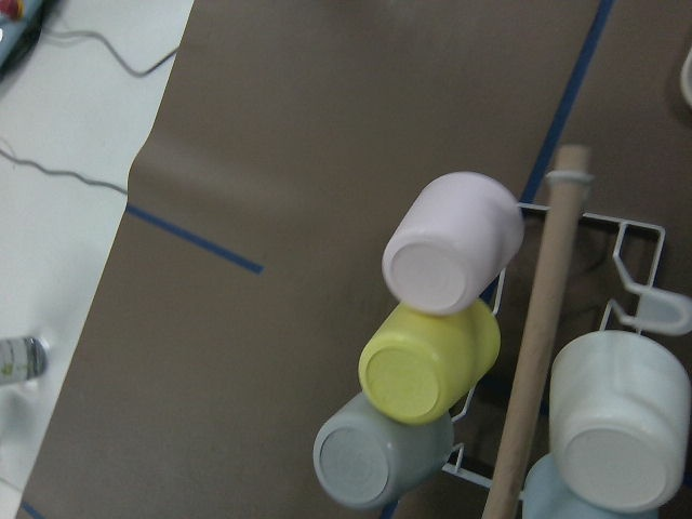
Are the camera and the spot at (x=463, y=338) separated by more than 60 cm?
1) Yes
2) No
2)
